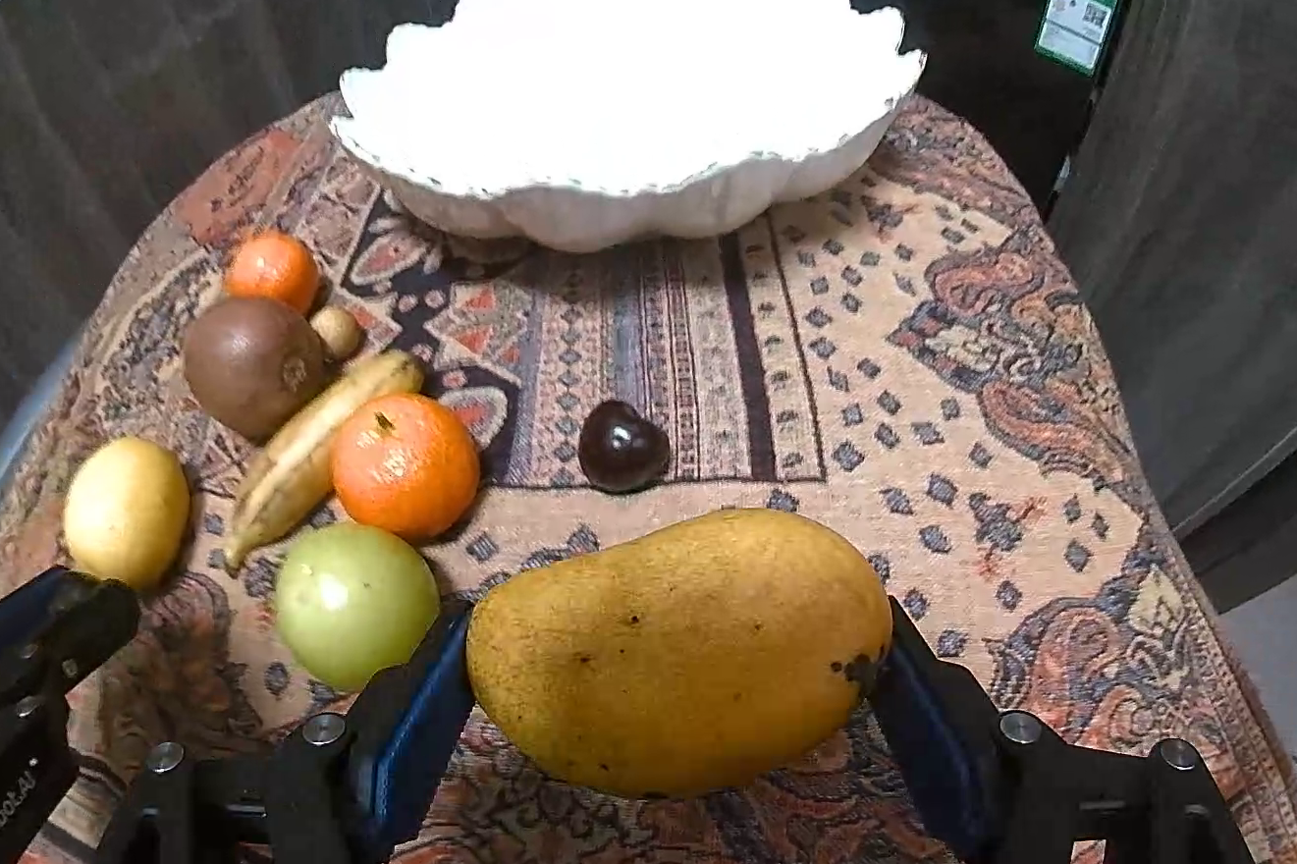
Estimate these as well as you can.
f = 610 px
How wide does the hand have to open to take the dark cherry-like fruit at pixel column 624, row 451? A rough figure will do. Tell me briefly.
About 28 mm.
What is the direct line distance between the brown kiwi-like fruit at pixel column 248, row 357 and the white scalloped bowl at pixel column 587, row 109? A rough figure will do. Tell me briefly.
Approximately 227 mm.
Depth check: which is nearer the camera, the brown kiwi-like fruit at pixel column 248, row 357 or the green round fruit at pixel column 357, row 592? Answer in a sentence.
The green round fruit is the nearer one.
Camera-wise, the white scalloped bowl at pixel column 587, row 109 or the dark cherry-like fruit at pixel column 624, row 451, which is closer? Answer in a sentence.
The dark cherry-like fruit is in front.
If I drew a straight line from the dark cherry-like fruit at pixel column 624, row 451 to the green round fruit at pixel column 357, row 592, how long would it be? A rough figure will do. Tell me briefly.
Estimated: 86 mm.
